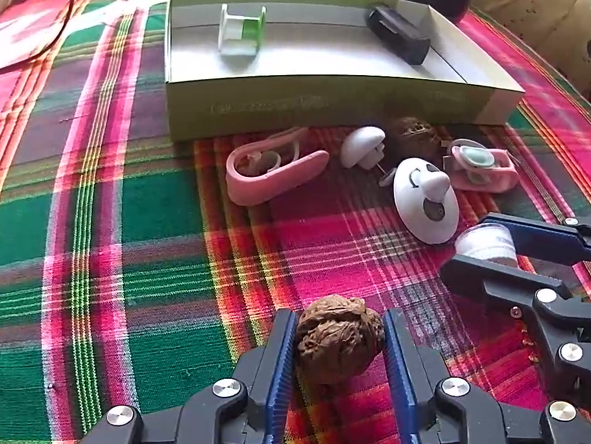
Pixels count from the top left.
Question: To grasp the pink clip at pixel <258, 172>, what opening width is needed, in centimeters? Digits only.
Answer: 2.5

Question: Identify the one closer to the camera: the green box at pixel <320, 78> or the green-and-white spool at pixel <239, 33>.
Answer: green box

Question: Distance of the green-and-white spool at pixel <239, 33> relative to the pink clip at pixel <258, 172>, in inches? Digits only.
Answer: 4.9

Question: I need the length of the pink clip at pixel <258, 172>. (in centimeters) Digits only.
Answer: 4.5

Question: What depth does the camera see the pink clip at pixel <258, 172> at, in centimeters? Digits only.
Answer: 15.4

